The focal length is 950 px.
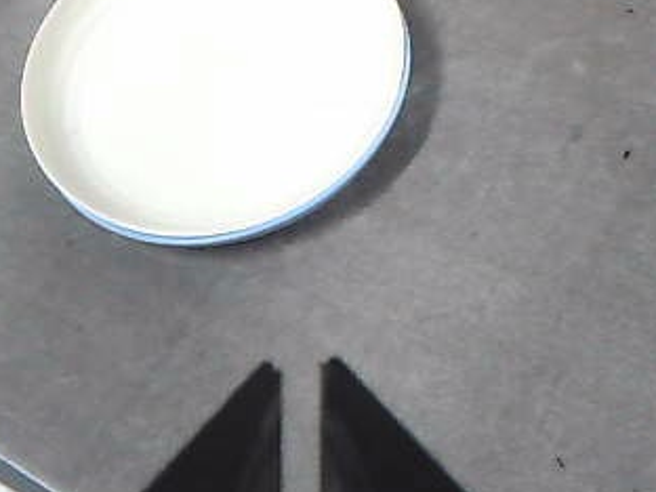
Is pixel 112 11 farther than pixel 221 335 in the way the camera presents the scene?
Yes

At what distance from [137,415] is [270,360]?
64 mm

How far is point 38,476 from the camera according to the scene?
42.8 cm

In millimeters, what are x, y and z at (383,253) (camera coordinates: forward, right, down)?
(442, 26, 3)

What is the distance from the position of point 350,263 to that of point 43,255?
161 mm

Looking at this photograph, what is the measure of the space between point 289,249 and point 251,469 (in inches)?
14.22

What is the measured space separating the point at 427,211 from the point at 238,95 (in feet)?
0.398

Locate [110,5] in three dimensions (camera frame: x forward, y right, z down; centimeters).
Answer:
(54.2, -12.7, -14.1)

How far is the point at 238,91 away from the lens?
494mm

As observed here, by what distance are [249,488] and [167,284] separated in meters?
0.376

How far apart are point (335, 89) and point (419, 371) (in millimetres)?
153

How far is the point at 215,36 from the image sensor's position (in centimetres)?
51.6

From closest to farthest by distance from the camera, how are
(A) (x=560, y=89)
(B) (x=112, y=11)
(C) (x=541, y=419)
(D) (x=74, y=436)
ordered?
(C) (x=541, y=419) < (D) (x=74, y=436) < (A) (x=560, y=89) < (B) (x=112, y=11)

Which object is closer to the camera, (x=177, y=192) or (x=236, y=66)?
(x=177, y=192)

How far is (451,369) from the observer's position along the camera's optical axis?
0.411 meters

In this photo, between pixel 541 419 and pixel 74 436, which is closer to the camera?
pixel 541 419

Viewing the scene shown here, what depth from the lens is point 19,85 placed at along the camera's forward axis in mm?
543

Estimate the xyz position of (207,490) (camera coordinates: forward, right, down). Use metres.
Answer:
(0.090, -0.011, 0.023)

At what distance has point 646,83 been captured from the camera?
0.458m

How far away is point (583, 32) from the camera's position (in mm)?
479

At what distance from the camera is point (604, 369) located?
15.76 inches

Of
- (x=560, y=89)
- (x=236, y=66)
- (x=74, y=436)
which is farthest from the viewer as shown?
(x=236, y=66)

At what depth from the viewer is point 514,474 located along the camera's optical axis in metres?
0.388
